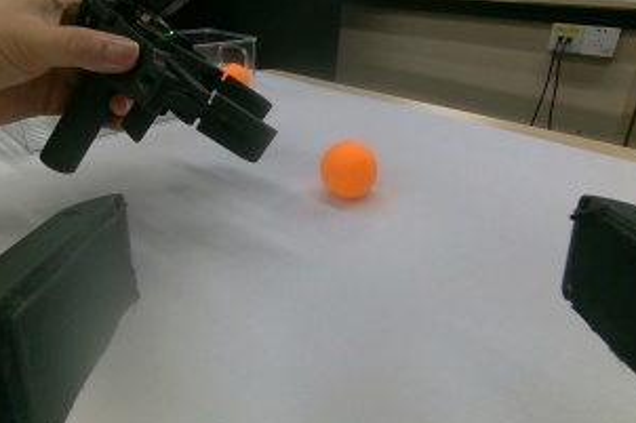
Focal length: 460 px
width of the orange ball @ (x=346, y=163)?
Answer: 0.038 meters
